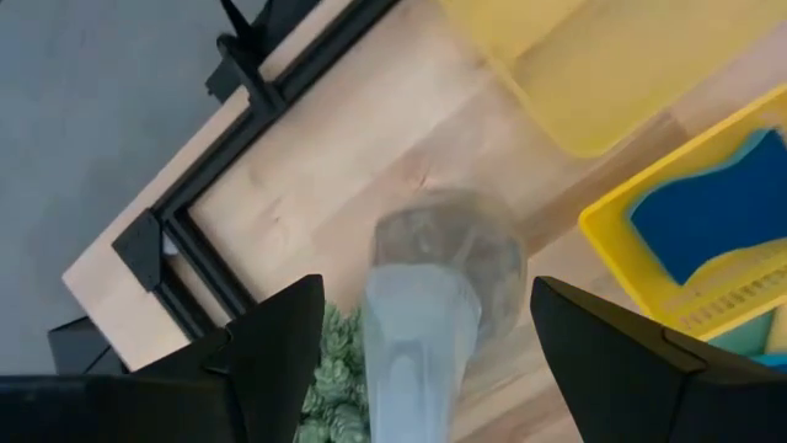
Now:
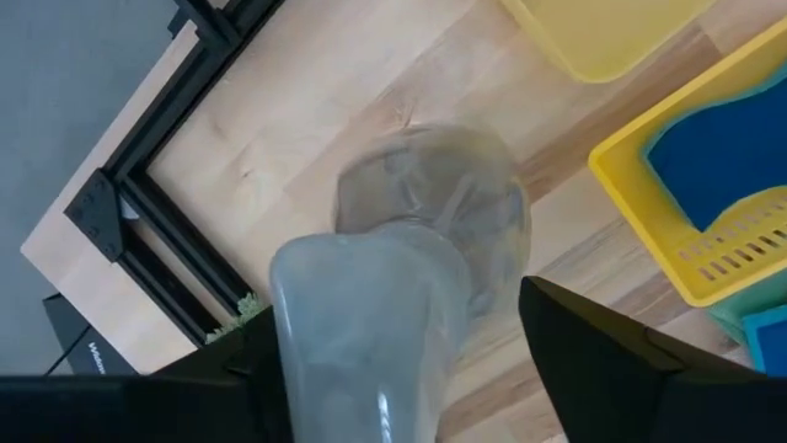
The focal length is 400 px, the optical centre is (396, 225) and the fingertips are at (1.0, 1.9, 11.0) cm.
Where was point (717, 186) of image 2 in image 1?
[692, 246]
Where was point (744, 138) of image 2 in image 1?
[713, 206]
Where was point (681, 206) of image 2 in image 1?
[662, 262]
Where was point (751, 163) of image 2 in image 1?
[720, 227]
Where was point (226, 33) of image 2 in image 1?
[274, 100]
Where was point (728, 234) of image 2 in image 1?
[704, 288]
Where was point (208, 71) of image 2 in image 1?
[253, 131]
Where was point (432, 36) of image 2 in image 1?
[447, 110]
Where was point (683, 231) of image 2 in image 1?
[664, 285]
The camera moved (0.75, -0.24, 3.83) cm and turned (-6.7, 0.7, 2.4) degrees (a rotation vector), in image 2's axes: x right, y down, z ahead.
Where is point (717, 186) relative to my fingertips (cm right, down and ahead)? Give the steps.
Match in image 1: (692, 246)
Lens distortion: small
With the camera's turn undone = (692, 246) rotated by (6.7, -0.7, -2.4) degrees = (685, 187)
Disparity in x = 685 − 717 = -32 px
Pixels from centre = 685 − 396 = 289 px
Depth = (focal length × move right − pixels from centre × move ahead) / disparity = (400 × 0.75 − 289 × 3.83) / (-32) = (300 − 1106.87) / (-32) = -806.87 / (-32) = 25.2 cm
Right of the camera ≈ 20.6 cm
Down from the camera ≈ -2.5 cm
From the fingertips = (right, down, depth) − fingertips = (20.6, -2.5, 25.2) − (1.0, 1.9, 11.0) = (19.6, -4.4, 14.2) cm
Between the fingers? no
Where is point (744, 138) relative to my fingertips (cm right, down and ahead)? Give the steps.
Match in image 1: (713, 206)
Lens distortion: small
With the camera's turn undone = (713, 206) rotated by (6.7, -0.7, -2.4) degrees = (708, 146)
Disparity in x = 708 − 744 = -36 px
Pixels from centre = 708 − 396 = 312 px
Depth = (focal length × move right − pixels from centre × move ahead) / disparity = (400 × 0.75 − 312 × 3.83) / (-36) = (300 − 1194.96) / (-36) = -894.96 / (-36) = 24.9 cm
Right of the camera ≈ 22.1 cm
Down from the camera ≈ -5.5 cm
From the fingertips = (right, down, depth) − fingertips = (22.1, -5.5, 24.9) − (1.0, 1.9, 11.0) = (21.1, -7.4, 13.9) cm
Between the fingers? no
